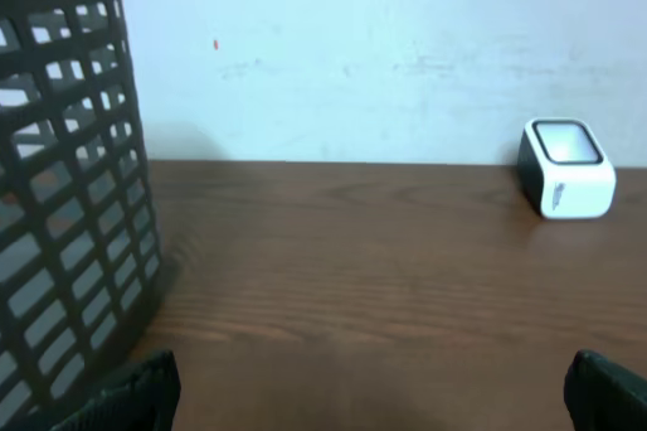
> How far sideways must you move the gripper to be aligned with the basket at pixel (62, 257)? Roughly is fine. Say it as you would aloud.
Left by seventeen centimetres
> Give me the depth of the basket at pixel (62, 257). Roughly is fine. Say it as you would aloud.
Twenty-three centimetres
